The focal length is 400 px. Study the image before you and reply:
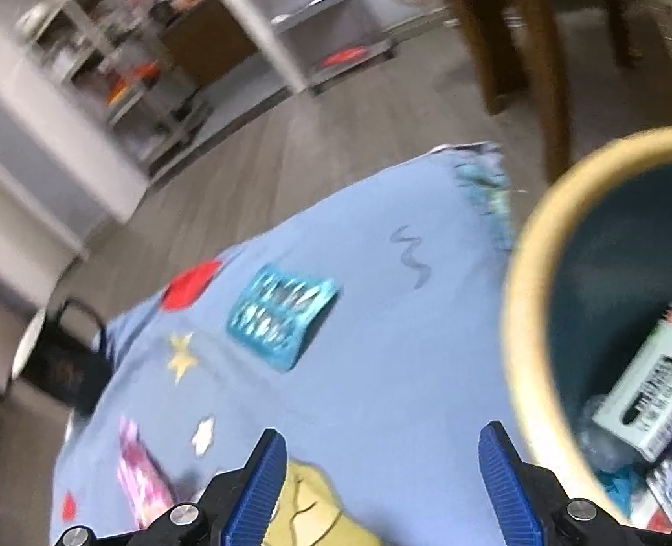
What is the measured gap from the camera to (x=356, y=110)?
3.646ft

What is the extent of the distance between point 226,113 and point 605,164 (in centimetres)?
226.0

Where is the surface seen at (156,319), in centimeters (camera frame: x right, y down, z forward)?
(-19.1, 4.3, 39.2)

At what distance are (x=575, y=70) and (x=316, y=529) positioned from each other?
100.3cm

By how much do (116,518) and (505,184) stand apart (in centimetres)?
46.5

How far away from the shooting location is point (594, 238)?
0.190m

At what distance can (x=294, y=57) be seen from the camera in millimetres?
1437

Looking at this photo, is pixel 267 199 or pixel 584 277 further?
pixel 267 199

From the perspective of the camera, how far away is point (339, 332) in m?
0.252

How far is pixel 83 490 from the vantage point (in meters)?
0.309

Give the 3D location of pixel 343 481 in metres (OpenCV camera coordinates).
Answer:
(0.002, 0.103, 0.179)

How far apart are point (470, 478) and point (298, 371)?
136 mm

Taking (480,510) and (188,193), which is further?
(188,193)

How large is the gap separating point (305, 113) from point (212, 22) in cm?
234.4

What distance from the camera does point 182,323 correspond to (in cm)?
36.3

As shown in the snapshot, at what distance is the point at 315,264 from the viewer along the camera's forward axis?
1.005 ft

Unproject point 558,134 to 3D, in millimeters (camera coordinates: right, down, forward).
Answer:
(294, -203, 465)

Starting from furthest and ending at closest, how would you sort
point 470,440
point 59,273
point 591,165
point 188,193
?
point 59,273, point 188,193, point 591,165, point 470,440

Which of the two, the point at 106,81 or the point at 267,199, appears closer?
the point at 267,199

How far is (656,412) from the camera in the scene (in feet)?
0.628

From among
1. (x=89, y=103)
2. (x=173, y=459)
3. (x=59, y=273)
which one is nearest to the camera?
(x=173, y=459)

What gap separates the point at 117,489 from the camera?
0.284 metres

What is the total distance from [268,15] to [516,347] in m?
1.597
